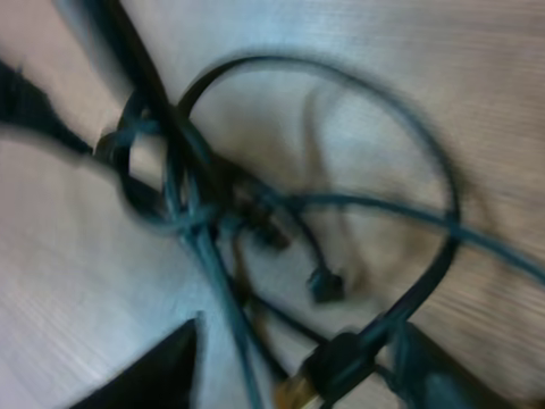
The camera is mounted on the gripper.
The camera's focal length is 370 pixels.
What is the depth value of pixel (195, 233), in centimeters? Around 11.9 centimetres
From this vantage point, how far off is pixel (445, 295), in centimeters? Around 14.2 centimetres
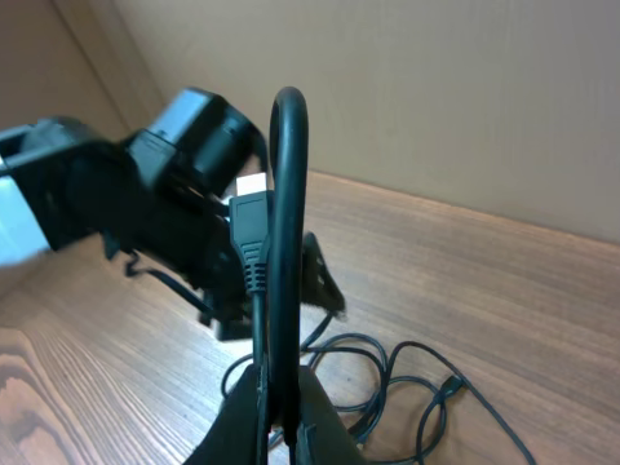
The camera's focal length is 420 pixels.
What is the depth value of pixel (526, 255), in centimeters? Around 58.5 centimetres
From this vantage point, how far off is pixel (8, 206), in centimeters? Around 20.5 centimetres
